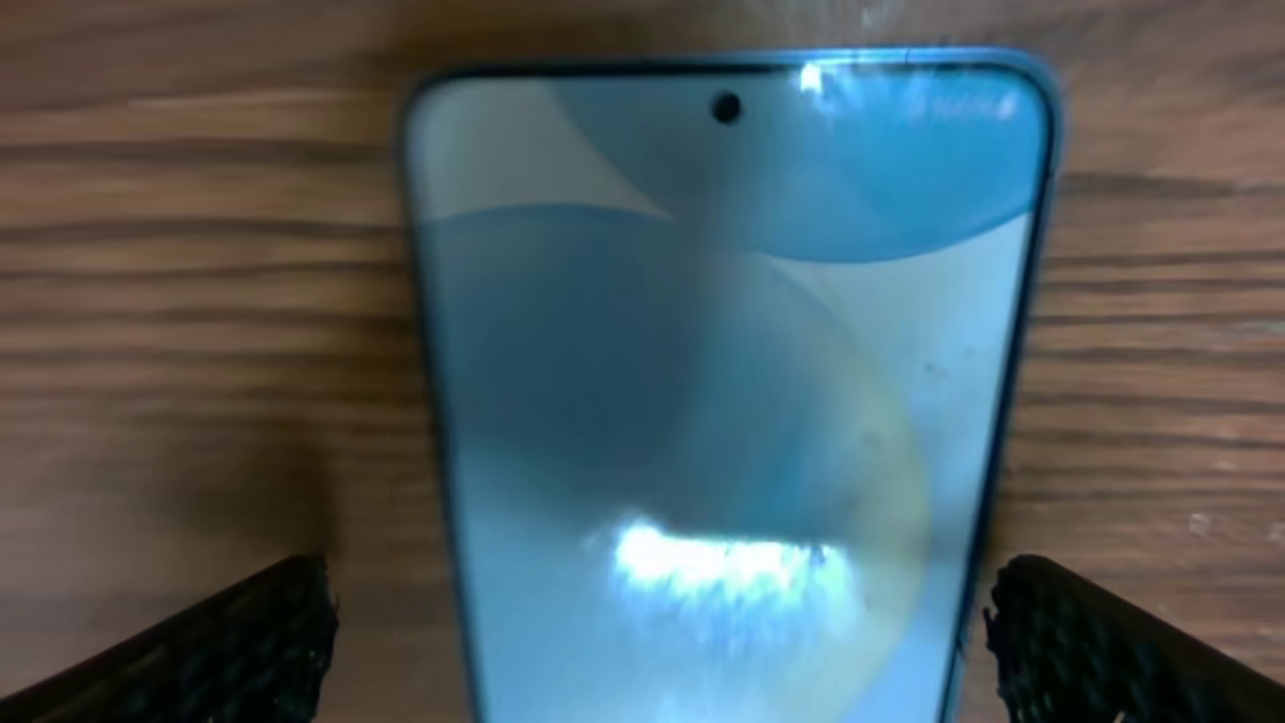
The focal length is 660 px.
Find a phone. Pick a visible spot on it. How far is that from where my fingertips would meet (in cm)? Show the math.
Where the fingertips would meet: pixel (637, 593), depth ≈ 9.5 cm
Phone: pixel (725, 239), depth ≈ 8.5 cm
Ahead = object depth - fingertip depth = 8.5 - 9.5 = -1.0 cm
Right of the fingertips ≈ 1.1 cm
Down from the fingertips ≈ -5.0 cm
Distance = sqrt(ahead^2 + right^2 + down^2) = sqrt((-1.0)^2 + 1.1^2 + (-5.0)^2) = 5.2 cm
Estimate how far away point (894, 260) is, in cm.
8.5
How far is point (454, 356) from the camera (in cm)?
9.1
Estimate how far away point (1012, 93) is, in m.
0.079
